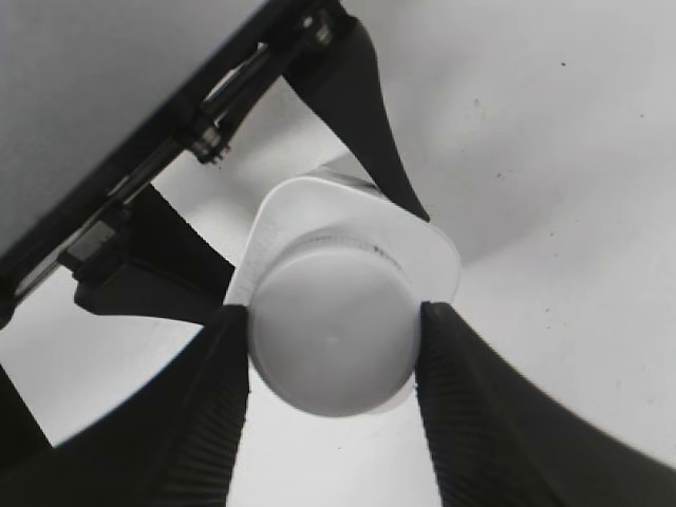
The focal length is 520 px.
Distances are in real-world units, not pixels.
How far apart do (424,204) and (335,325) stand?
12.4 centimetres

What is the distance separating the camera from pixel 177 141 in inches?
4.72

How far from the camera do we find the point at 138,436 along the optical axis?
0.070 metres

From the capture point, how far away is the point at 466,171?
225 mm

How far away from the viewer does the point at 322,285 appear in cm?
11.5

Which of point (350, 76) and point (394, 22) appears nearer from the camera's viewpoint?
point (350, 76)

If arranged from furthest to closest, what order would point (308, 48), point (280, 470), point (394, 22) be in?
point (280, 470) → point (394, 22) → point (308, 48)

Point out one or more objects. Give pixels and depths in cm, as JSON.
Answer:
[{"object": "cap", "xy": [332, 337], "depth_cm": 11.5}]

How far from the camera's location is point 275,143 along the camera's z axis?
228mm

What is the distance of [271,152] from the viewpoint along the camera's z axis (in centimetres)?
22.9

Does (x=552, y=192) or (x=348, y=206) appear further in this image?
(x=552, y=192)

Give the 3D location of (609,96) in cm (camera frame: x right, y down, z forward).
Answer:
(11.2, -5.7, 21.6)

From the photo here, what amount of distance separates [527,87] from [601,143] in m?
0.039

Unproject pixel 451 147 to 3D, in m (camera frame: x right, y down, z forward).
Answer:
(0.048, -0.037, 0.224)

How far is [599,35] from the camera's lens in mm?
213

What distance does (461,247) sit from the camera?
9.03 inches

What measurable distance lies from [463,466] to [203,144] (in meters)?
0.085

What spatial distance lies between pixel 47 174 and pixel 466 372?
0.223 feet
